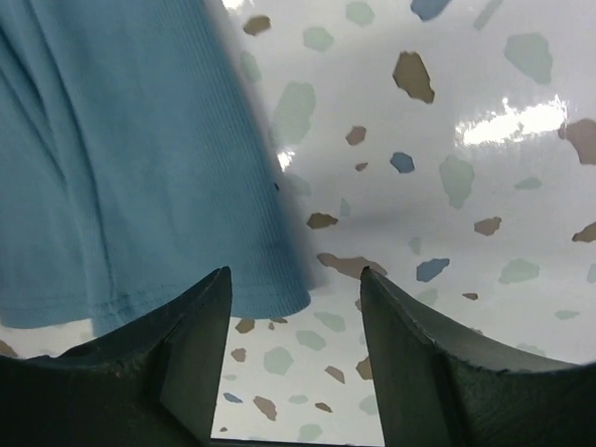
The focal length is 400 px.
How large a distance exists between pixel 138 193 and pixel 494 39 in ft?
0.520

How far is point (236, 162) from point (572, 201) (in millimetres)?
131

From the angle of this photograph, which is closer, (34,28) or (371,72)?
(371,72)

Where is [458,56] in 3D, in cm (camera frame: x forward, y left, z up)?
(13.3, -5.4, 5.6)

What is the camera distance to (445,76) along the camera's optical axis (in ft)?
0.449

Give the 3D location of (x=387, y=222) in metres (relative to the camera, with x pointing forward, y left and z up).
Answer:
(0.166, -0.037, 0.000)

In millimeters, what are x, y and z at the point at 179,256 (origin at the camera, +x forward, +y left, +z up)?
(198, 59, -16)

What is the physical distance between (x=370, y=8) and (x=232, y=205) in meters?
0.095

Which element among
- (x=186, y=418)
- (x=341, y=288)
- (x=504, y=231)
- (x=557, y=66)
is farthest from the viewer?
(x=341, y=288)

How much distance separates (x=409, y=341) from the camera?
84 millimetres

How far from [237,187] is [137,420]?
120mm

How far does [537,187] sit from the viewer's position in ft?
0.479

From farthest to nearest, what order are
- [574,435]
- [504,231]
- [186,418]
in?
[504,231] → [186,418] → [574,435]

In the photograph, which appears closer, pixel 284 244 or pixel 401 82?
pixel 401 82

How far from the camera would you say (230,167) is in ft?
0.558

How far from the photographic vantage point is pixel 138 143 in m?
0.176

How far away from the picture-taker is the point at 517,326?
0.567ft

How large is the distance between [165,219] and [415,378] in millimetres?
144

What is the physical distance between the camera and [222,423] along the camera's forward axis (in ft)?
0.823

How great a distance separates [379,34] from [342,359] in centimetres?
15.2

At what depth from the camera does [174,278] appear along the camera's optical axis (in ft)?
0.669

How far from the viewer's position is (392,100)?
0.144m

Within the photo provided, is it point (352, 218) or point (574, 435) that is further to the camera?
point (352, 218)
